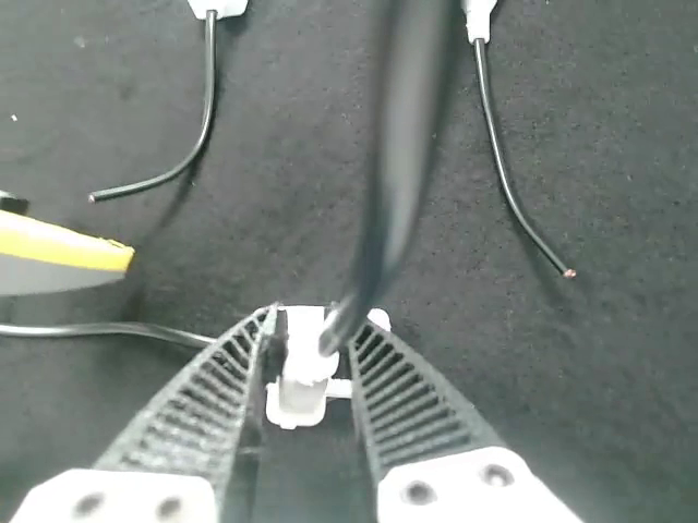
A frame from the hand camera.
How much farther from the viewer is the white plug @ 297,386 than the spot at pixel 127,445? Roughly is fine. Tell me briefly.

Approximately 4 centimetres.

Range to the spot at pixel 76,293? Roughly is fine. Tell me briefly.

Its depth is about 21 centimetres.

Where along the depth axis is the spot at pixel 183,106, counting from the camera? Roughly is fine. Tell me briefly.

I'd estimate 24 centimetres.

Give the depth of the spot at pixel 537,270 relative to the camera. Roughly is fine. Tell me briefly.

Depth: 18 centimetres.

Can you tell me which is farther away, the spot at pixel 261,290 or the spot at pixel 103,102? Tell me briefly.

the spot at pixel 103,102

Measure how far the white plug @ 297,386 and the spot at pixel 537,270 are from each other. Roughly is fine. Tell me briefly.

Just about 11 centimetres.

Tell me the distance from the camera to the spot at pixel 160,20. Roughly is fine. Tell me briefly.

Estimated at 27 centimetres.

